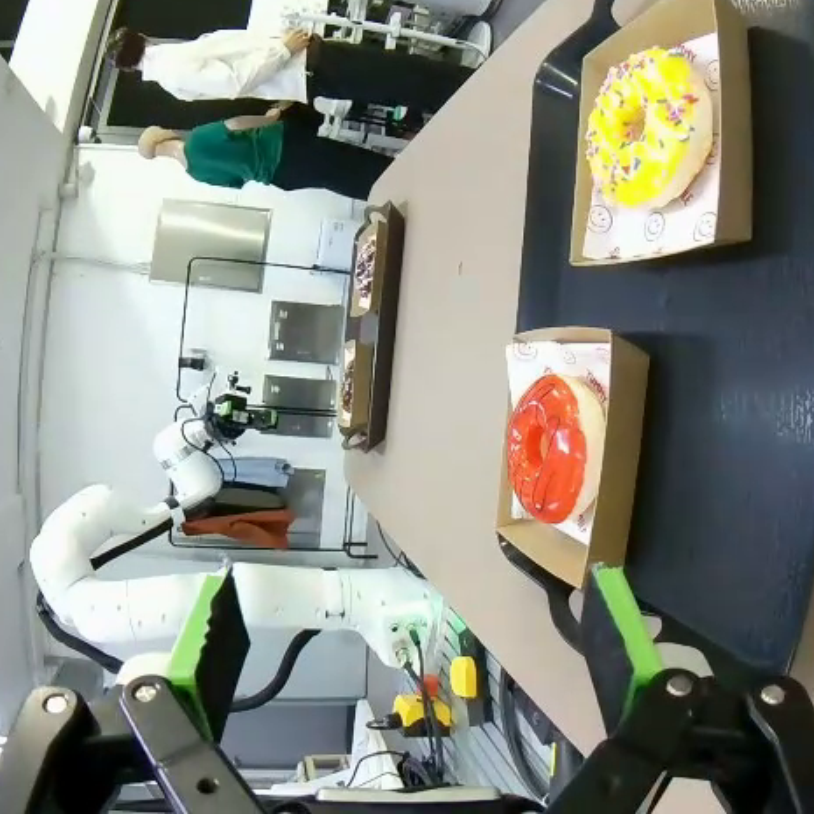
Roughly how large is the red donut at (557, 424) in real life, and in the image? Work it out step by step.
Physical span ≈ 8.9 cm
Edges: (547, 522), (560, 377)
Span in the image = √((560 - 547)² + (522 - 377)²) = 146 px
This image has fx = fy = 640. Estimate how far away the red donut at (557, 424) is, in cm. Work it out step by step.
Distance = focal length · physical span / span in the image = 640 · 8.9 / 146 = 39.0 cm
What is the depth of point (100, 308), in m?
4.011
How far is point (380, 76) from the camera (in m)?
2.356
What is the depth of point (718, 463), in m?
0.279
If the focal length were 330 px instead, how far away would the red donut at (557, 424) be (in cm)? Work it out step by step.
Distance = focal length · physical span / span in the image = 330 · 8.9 / 146 = 20.1 cm
